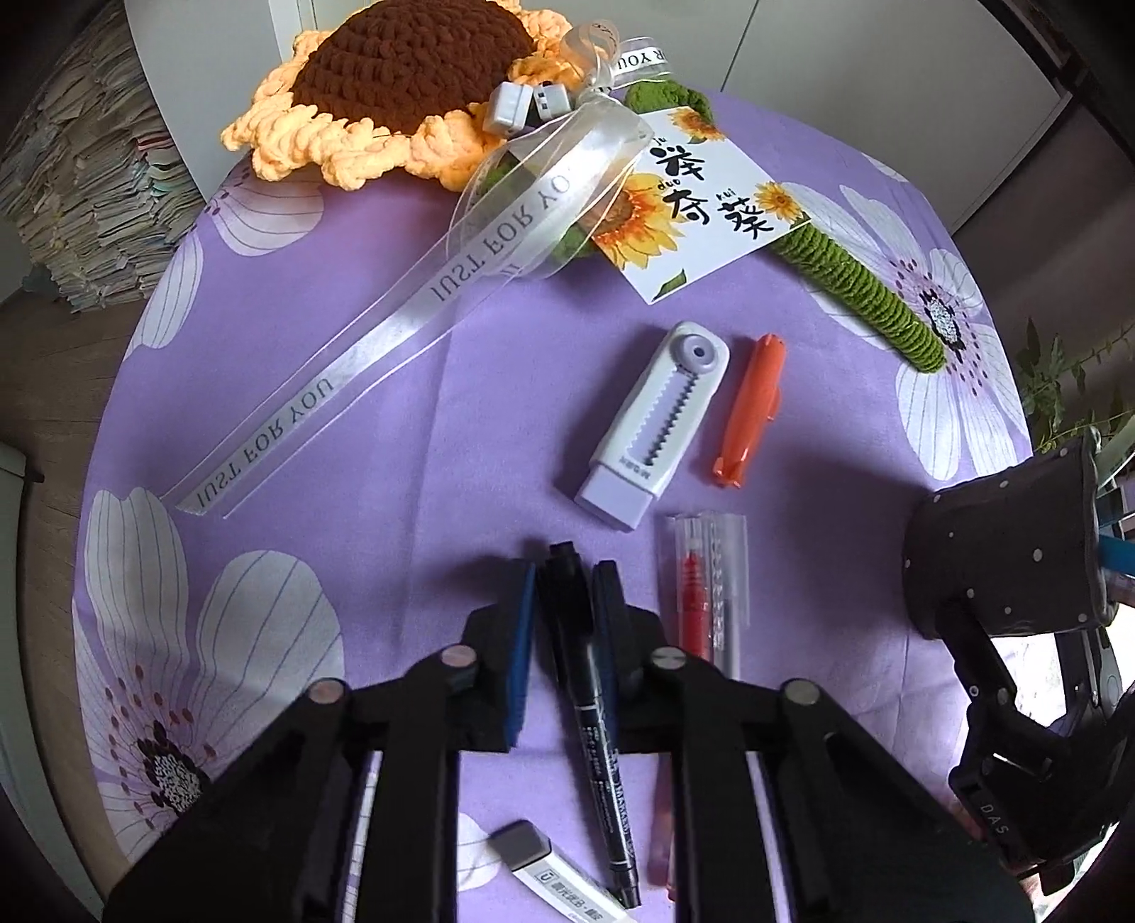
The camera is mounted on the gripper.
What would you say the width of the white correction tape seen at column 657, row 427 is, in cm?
~2.4 cm
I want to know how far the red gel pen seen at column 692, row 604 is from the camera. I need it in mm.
~126 mm
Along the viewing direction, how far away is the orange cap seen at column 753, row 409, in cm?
~14.3 cm
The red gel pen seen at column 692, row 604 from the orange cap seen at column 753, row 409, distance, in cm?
~7.0 cm
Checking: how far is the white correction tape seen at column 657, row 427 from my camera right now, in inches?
~5.2 in
